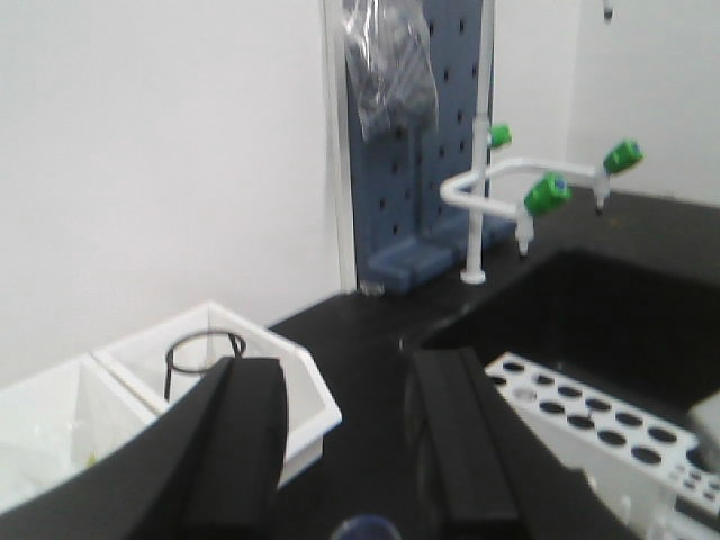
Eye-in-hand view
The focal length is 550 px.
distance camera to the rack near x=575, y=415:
20.0 inches
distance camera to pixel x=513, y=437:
3.6 inches
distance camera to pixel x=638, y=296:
39.8 inches
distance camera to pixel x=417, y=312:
35.2 inches
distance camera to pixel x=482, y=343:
37.0 inches
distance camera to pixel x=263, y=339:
24.8 inches
